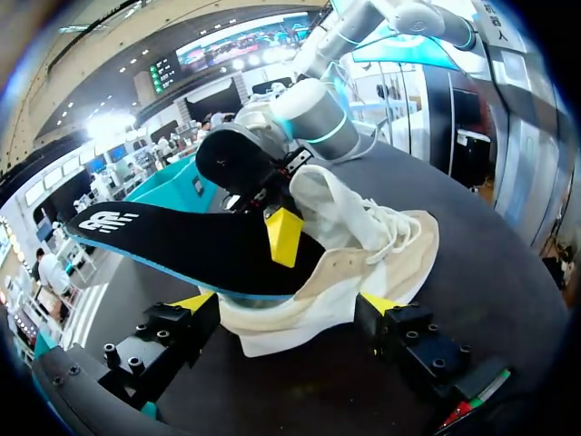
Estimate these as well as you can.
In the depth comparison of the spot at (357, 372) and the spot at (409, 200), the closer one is the spot at (357, 372).
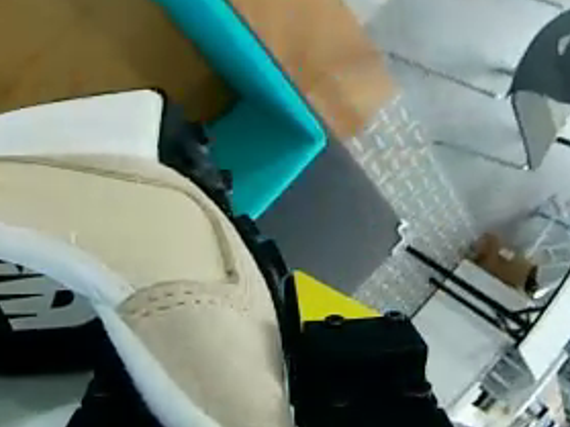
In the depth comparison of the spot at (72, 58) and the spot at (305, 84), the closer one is the spot at (72, 58).
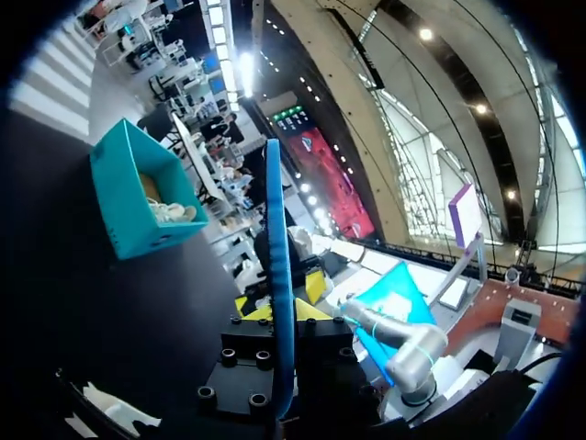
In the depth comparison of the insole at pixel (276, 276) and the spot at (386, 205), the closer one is the insole at pixel (276, 276).
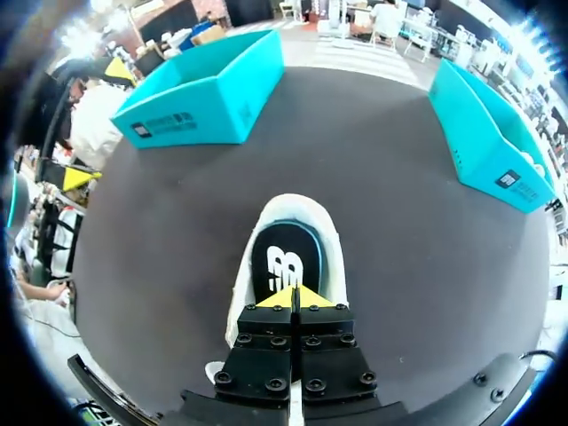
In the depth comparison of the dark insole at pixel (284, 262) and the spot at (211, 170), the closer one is the dark insole at pixel (284, 262).
